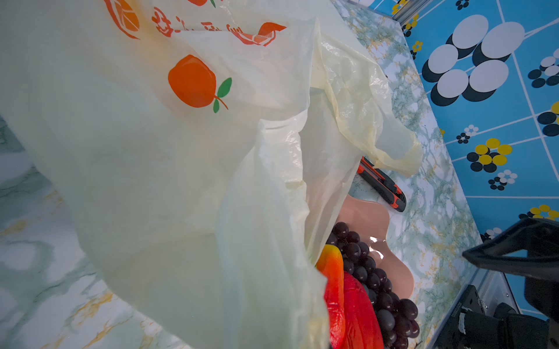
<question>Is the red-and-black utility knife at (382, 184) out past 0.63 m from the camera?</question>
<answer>No.</answer>
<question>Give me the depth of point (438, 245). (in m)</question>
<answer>It's about 0.448 m away.</answer>
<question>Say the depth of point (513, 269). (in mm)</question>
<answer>Its depth is about 131 mm.</answer>
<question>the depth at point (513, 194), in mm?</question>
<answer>It's 542 mm away.</answer>
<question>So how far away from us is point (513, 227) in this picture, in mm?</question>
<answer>I'd estimate 145 mm.</answer>
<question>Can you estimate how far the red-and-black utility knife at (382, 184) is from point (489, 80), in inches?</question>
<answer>Close to 18.7 in.</answer>
